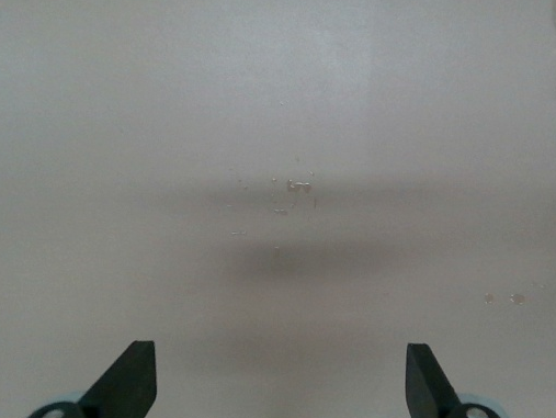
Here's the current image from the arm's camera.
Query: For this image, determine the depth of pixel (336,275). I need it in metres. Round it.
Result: About 0.58 metres.
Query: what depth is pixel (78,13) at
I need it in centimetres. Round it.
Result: About 53 centimetres.
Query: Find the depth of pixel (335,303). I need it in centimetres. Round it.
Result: About 59 centimetres.
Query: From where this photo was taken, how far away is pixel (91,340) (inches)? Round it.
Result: About 25 inches.
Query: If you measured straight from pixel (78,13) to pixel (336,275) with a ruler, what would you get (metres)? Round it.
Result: About 0.47 metres.
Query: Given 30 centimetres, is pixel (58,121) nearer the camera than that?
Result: No.
